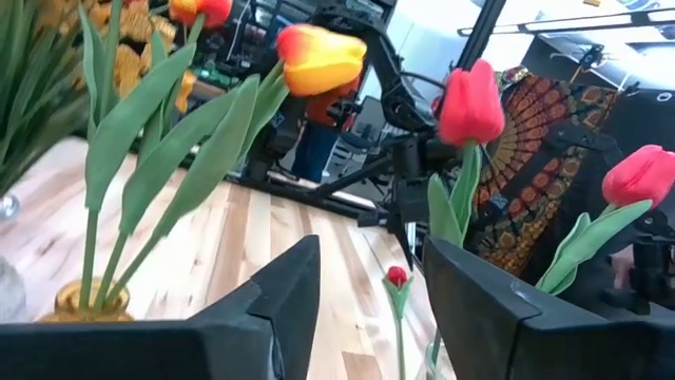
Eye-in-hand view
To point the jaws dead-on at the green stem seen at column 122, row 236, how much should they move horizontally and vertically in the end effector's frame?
5.2 inches to the left / 1.3 inches down
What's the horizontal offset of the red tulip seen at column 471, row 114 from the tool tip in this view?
2.2 inches to the right
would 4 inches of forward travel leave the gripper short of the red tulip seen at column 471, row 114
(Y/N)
N
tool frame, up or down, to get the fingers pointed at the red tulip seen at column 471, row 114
up
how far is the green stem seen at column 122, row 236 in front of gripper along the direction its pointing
~2.9 inches
